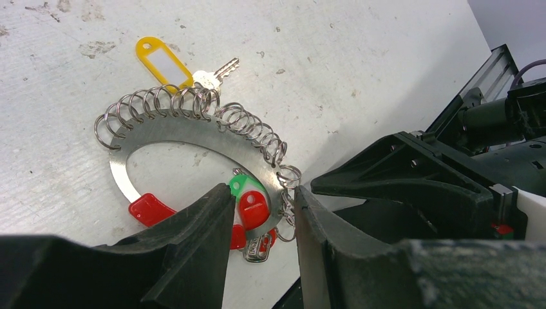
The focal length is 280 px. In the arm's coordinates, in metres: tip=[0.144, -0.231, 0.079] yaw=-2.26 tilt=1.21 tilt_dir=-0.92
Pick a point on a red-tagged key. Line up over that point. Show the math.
Red-tagged key: pixel (150, 212)
Spot straight below the gripper: (216, 200)
Gap right in the picture: about -0.044 m
Gap up in the picture: about -0.011 m
Picture right, in the arm's axes = (cos(yaw), sin(yaw)) = (cos(-2.26), sin(-2.26)) = (-0.636, -0.772)
Picture up, in the arm's axes = (-sin(yaw), cos(yaw)) = (0.772, -0.636)
Move = gap right * picture right + gap up * picture up = -0.044 * (-0.636, -0.772) + (-0.011) * (0.772, -0.636) = (0.019, 0.041) m
Goal = tip + move = (0.144, -0.231) + (0.019, 0.041) = (0.163, -0.190) m
Distance to move = sqrt(0.019^2 + 0.041^2) = 0.045 m
Lined up to begin with (within 0.02 m)? 0.045 >= 0.02, so no
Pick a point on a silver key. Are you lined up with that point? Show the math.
Silver key: pixel (211, 80)
Spot straight below the gripper: (216, 200)
Gap right in the picture: about -0.011 m
Gap up in the picture: about 0.095 m
Picture right, in the arm's axes = (cos(yaw), sin(yaw)) = (cos(-2.26), sin(-2.26)) = (-0.636, -0.772)
Picture up, in the arm's axes = (-sin(yaw), cos(yaw)) = (0.772, -0.636)
Move = gap right * picture right + gap up * picture up = -0.011 * (-0.636, -0.772) + 0.095 * (0.772, -0.636) = (0.080, -0.052) m
Goal = tip + move = (0.144, -0.231) + (0.080, -0.052) = (0.224, -0.283) m
Distance to move = sqrt(0.080^2 + (-0.052)^2) = 0.095 m
Lined up (within 0.02 m)? 0.095 >= 0.02, so no
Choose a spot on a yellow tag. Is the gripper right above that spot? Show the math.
Yellow tag: pixel (156, 56)
Spot straight below the gripper: (216, 200)
Gap right in the picture: about -0.053 m
Gap up in the picture: about 0.101 m
Picture right, in the arm's axes = (cos(yaw), sin(yaw)) = (cos(-2.26), sin(-2.26)) = (-0.636, -0.772)
Picture up, in the arm's axes = (-sin(yaw), cos(yaw)) = (0.772, -0.636)
Move = gap right * picture right + gap up * picture up = -0.053 * (-0.636, -0.772) + 0.101 * (0.772, -0.636) = (0.112, -0.023) m
Goal = tip + move = (0.144, -0.231) + (0.112, -0.023) = (0.256, -0.254) m
Distance to move = sqrt(0.112^2 + (-0.023)^2) = 0.114 m
Lined up (within 0.02 m)? 0.114 >= 0.02, so no
